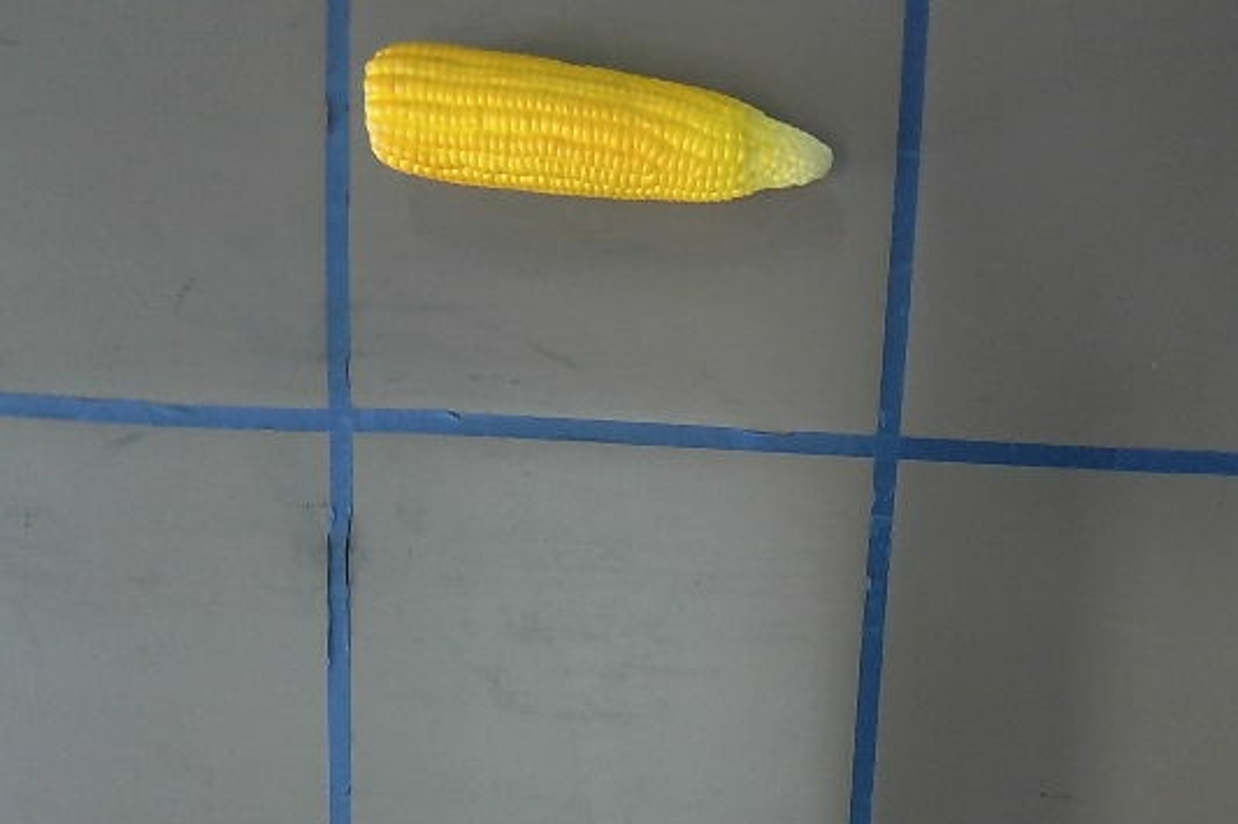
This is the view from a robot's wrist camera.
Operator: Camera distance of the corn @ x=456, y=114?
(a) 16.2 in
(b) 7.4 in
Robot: a
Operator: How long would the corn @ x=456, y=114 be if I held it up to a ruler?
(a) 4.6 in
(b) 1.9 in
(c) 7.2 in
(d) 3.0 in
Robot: c
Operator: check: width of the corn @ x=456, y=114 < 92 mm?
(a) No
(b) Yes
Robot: b
